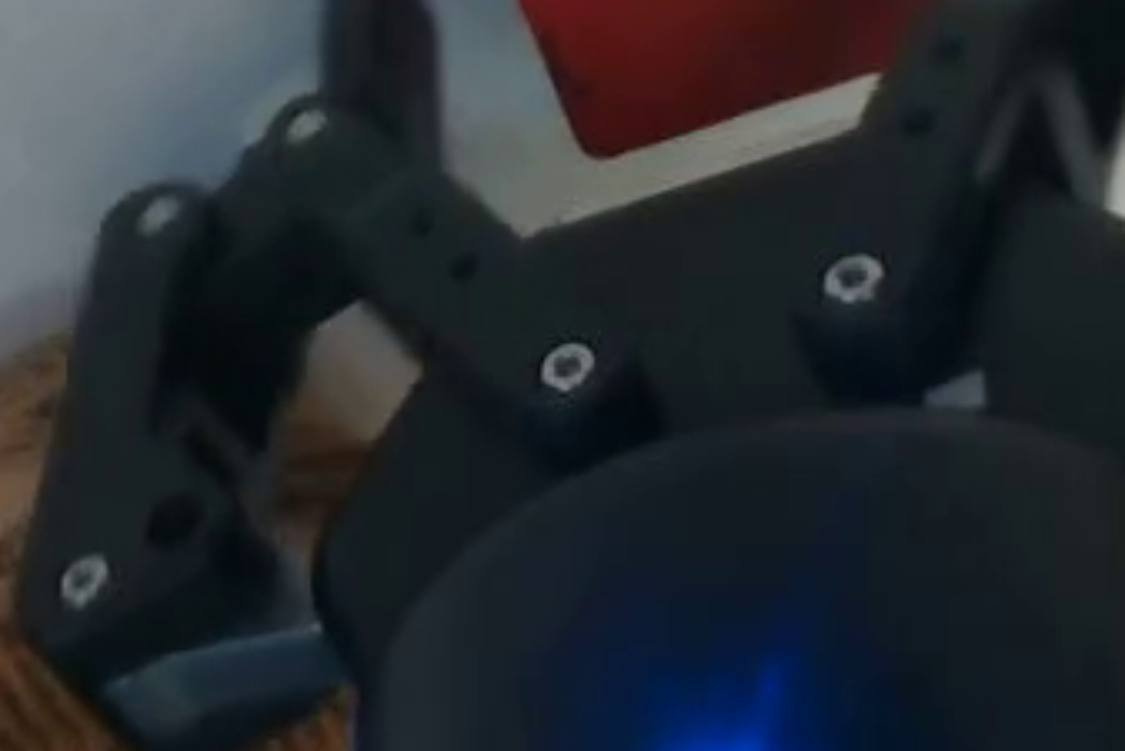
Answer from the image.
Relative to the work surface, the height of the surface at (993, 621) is 6.9 inches.
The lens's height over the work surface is 9.7 inches.
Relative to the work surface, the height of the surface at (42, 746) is 0.6 inches.
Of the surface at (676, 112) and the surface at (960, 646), the surface at (960, 646) is higher.
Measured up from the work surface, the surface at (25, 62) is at 0.0 inches.
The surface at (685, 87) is 2.0 inches above the work surface.
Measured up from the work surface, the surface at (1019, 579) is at 6.8 inches.
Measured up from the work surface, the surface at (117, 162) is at 0.0 inches.
